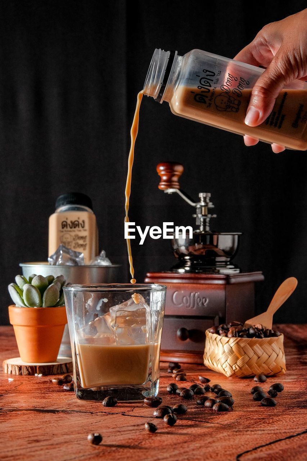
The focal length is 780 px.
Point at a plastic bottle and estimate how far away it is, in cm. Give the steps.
Location: (226, 96)
Edges: (149, 68), (306, 125)
Size in pixels = √((306 − 149)² + (125 − 68)²) = 167 px
Actual size ≈ 13.7 cm
Distance from the camera = focal length × actual size ÷ size in pixels = 780 × 13.7 ÷ 167 = 64.0 cm
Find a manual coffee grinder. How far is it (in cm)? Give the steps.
Location: (200, 278)
Edges: (182, 165), (201, 363)
Size in pixels = √((201 − 182)² + (363 − 165)²) = 199 px
Actual size ≈ 19.8 cm
Distance from the camera = focal length × actual size ÷ size in pixels = 780 × 19.8 ÷ 199 = 77.6 cm
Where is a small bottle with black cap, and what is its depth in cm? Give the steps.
Location: (74, 225)
Edges: (67, 194), (84, 263)
Size in pixels = √((84 − 67)² + (263 − 194)²) = 71 px
Actual size ≈ 7.7 cm
Distance from the camera = focal length × actual size ÷ size in pixels = 780 × 7.7 ÷ 71 = 84.6 cm
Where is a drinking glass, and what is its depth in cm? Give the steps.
Location: (115, 339)
Edges: (113, 285), (118, 400)
Size in pixels = √((118 − 113)² + (400 − 285)²) = 115 px
Actual size ≈ 9.2 cm
Distance from the camera = focal length × actual size ÷ size in pixels = 780 × 9.2 ÷ 115 = 62.4 cm
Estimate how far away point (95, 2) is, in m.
0.985
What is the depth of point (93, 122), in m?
1.001
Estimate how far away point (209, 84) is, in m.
0.633
